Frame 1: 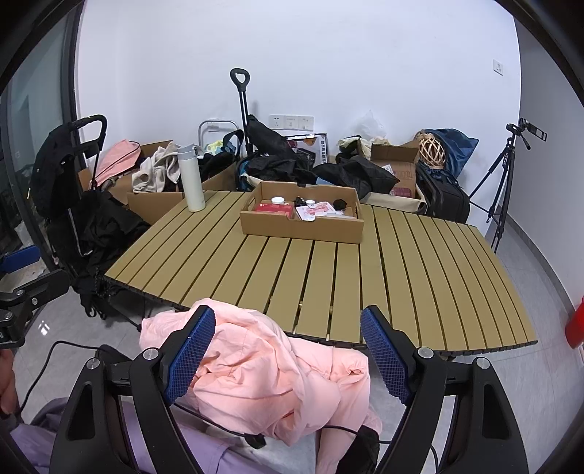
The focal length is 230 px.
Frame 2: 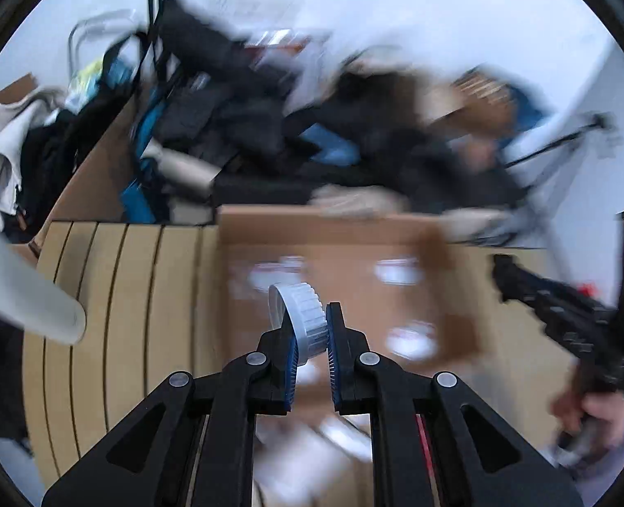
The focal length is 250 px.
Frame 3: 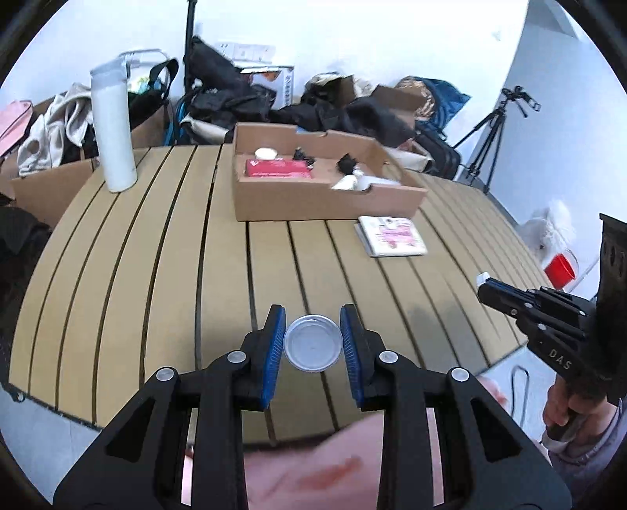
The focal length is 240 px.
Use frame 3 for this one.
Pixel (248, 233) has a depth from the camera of 308 millimeters.
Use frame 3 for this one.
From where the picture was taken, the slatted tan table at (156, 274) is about 231 millimeters away.
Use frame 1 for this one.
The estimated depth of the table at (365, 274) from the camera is 471 millimeters.
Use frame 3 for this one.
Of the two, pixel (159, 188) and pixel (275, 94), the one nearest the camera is pixel (159, 188).
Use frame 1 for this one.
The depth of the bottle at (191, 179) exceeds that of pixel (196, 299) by 216 millimeters.
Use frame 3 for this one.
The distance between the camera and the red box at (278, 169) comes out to 356 millimeters.
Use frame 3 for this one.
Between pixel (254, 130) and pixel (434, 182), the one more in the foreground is pixel (254, 130).
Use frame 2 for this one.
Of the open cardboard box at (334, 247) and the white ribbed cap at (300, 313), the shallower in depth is the white ribbed cap.
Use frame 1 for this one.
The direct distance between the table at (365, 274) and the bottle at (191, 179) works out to 564 millimeters.
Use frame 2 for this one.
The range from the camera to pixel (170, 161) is 336 millimeters.
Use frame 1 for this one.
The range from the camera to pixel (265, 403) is 176 millimeters.
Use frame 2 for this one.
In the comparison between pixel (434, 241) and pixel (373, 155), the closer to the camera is pixel (434, 241).
